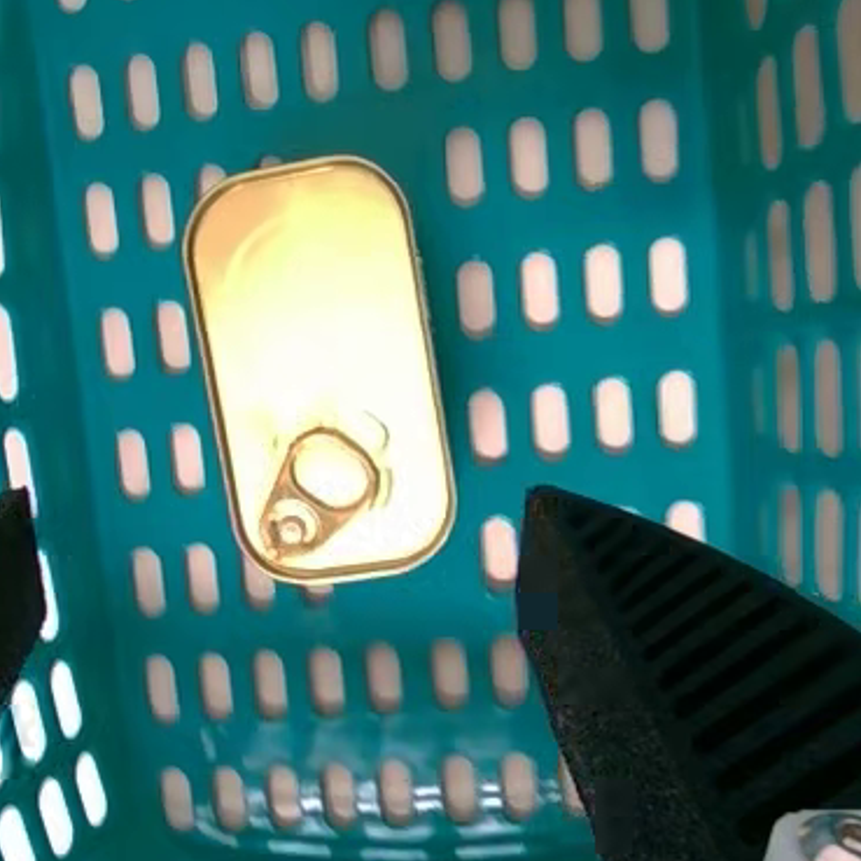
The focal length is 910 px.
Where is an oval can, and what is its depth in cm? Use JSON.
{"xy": [323, 330], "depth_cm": 22.6}
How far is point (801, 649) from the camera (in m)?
0.094
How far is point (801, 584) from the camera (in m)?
0.239
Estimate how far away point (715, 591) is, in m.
0.105
